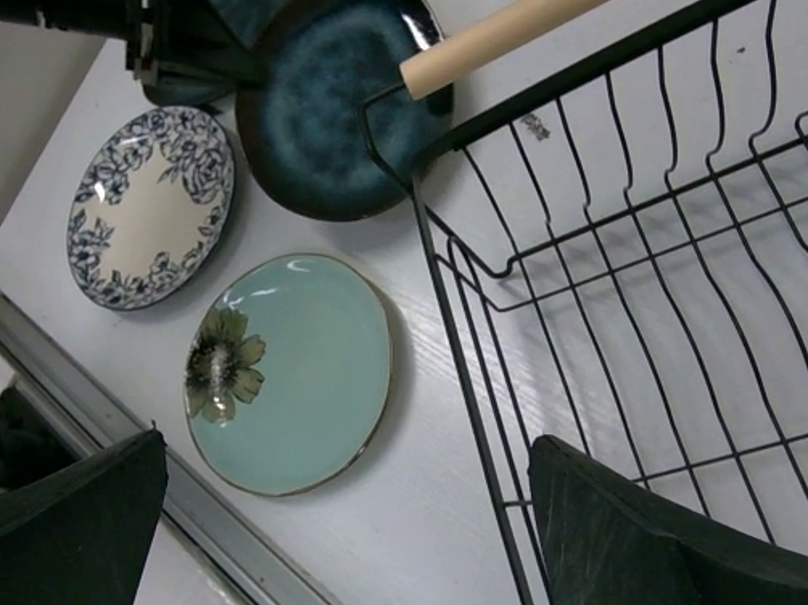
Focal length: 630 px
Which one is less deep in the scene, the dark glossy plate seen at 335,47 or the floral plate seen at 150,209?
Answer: The dark glossy plate.
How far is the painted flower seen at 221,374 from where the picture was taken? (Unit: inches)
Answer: 21.6 inches.
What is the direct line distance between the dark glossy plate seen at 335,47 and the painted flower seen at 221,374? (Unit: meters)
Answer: 0.282 meters.
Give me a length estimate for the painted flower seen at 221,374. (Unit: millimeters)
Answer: 100 millimeters.
